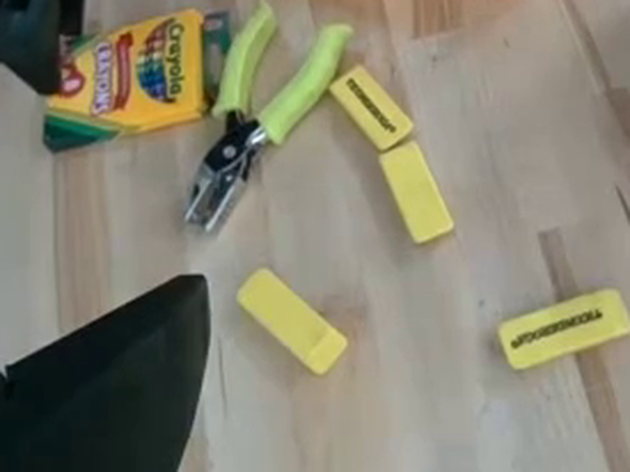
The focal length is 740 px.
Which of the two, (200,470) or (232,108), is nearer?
(200,470)

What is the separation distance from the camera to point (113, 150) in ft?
1.439

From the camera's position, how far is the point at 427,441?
1.108 feet

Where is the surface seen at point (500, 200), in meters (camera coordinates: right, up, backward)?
(0.093, 0.018, -0.364)

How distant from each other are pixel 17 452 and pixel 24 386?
0.038ft

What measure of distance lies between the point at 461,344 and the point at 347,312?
5.8 cm

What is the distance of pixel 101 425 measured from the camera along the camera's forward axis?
3.07 inches

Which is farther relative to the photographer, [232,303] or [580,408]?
[232,303]

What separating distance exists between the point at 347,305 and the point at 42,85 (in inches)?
7.44

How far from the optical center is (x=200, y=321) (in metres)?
0.106

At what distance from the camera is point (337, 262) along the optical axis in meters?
0.378

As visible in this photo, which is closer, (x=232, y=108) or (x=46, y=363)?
(x=46, y=363)

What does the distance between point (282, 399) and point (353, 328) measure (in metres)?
0.047

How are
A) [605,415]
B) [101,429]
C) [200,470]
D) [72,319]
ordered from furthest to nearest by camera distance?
[72,319]
[200,470]
[605,415]
[101,429]

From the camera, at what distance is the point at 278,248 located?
389 mm

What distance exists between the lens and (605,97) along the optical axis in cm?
36.6

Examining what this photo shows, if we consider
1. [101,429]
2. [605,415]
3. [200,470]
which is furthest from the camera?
[200,470]

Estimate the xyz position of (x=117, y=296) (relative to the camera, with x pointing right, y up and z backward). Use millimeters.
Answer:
(-101, -31, -406)

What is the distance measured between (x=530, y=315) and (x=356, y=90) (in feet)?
0.490

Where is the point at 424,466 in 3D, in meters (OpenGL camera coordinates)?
(0.050, -0.102, -0.335)

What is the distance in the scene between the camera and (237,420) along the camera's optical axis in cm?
36.6

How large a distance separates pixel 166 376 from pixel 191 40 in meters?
0.375

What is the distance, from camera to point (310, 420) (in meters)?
0.356
